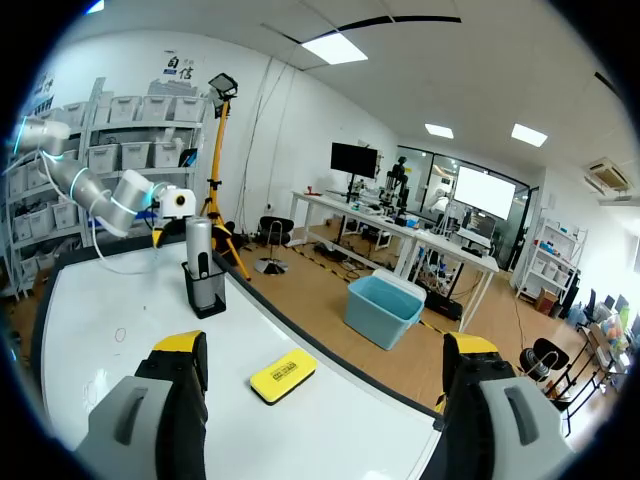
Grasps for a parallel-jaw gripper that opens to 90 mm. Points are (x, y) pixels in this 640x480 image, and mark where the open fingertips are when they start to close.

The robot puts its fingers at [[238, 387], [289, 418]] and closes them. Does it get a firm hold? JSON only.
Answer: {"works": false, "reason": "slips"}

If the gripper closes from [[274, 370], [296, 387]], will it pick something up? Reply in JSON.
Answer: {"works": false, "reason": "too_narrow"}

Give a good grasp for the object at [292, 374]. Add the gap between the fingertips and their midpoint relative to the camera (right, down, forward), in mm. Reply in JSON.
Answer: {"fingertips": [[264, 365], [304, 395]], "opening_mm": 85, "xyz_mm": [-66, 213, 278]}

